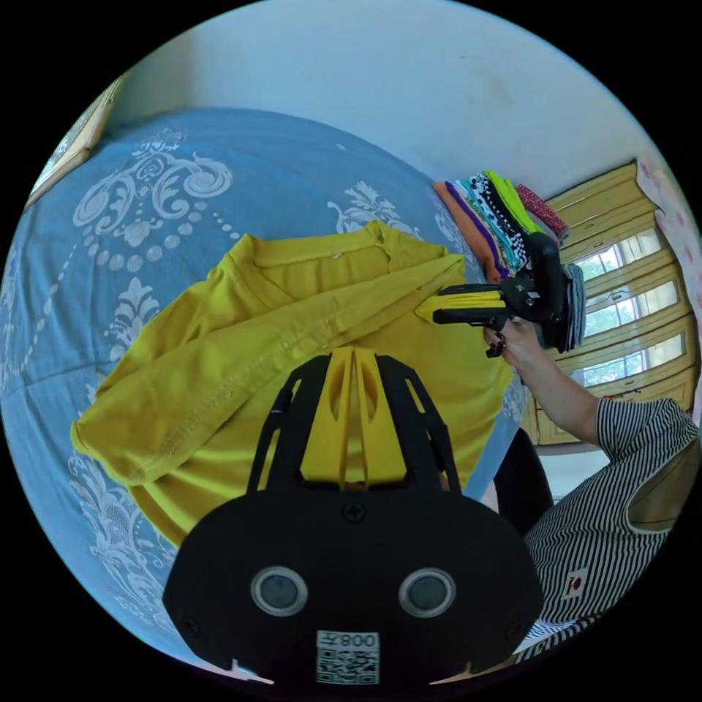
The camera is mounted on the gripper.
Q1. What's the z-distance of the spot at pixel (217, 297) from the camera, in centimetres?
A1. 23.7

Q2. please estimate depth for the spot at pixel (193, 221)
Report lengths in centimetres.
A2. 24.1

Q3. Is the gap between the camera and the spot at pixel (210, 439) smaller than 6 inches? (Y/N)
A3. N.

